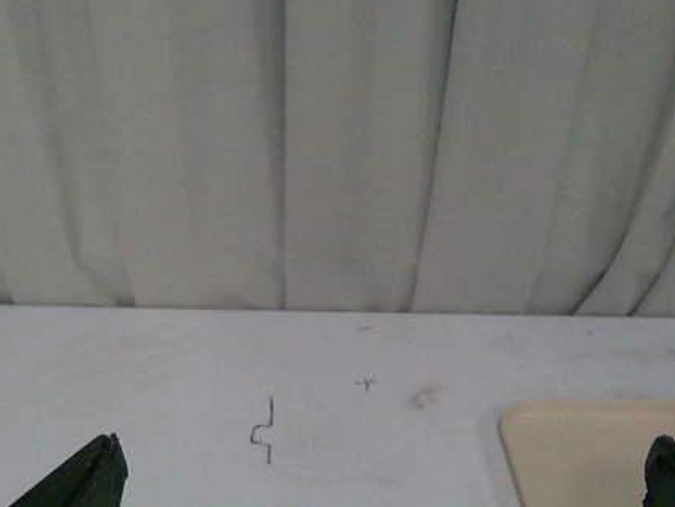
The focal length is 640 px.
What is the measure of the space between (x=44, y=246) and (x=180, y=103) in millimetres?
190

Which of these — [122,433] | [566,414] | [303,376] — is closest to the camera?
[122,433]

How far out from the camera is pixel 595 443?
462 millimetres

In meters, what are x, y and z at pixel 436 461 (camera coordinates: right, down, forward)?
(0.070, 0.146, 0.442)

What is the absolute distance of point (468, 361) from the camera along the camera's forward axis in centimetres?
55.1

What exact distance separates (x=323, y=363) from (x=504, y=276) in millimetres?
185

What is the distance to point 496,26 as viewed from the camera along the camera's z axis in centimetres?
46.1

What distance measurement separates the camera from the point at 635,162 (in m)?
0.534

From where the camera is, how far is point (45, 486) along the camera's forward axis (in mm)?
80

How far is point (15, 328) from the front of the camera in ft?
1.903

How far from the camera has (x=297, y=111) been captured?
1.609ft

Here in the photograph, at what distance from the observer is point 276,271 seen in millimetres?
581

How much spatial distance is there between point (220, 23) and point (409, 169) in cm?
18.0

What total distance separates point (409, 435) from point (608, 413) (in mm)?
158

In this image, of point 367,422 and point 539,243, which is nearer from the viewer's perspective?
point 367,422

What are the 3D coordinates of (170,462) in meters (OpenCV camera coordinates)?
(-0.116, 0.146, 0.431)

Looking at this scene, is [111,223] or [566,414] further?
[111,223]

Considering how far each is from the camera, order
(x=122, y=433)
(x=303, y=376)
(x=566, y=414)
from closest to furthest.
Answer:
(x=122, y=433)
(x=566, y=414)
(x=303, y=376)

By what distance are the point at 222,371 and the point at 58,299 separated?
193mm

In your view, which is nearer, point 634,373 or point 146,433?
point 146,433

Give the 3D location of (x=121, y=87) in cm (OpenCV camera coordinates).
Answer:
(-16.0, -12.2, 47.8)

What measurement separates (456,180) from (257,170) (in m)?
0.160

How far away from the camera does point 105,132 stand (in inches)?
19.73
